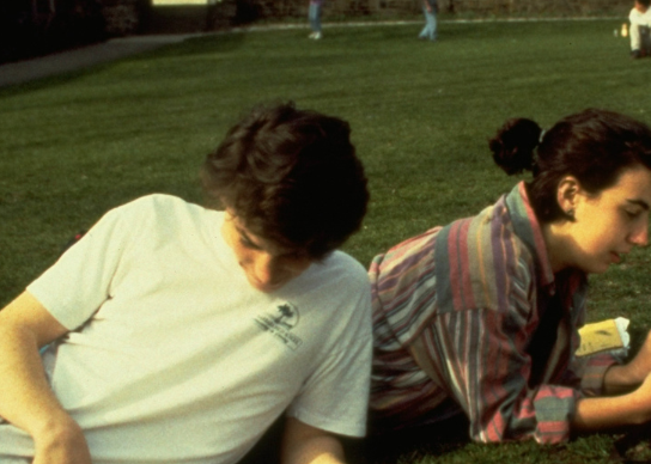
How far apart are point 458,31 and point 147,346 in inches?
1010

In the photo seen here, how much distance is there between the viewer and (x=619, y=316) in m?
3.96

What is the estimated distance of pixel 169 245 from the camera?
2450 millimetres

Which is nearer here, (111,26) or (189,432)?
(189,432)

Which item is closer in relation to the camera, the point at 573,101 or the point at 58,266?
the point at 58,266

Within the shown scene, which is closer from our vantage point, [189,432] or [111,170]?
[189,432]

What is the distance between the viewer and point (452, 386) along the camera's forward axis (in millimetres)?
2779

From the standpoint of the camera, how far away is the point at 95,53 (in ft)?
80.8

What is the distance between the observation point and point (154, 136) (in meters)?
9.91

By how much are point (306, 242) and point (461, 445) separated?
1.02m

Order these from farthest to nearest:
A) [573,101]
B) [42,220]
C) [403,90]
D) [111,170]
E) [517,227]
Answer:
[403,90]
[573,101]
[111,170]
[42,220]
[517,227]

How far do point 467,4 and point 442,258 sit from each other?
29937 mm

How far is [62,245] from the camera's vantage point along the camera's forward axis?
5.73 metres

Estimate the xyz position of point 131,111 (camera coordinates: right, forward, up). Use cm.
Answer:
(-210, 1227, 131)

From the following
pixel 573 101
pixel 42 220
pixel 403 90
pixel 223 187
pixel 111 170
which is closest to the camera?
pixel 223 187

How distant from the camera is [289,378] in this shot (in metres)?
2.45

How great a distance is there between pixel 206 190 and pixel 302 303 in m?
0.33

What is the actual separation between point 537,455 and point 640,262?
2.04 m

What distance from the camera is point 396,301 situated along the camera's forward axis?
2808 mm

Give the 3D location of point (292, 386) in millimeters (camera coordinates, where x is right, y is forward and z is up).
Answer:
(-72, 2481, -348)

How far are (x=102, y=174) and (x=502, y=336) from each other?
5.70 metres

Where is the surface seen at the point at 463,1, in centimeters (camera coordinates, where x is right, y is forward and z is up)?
(399, 3166, 666)

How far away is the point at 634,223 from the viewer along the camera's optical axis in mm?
2636
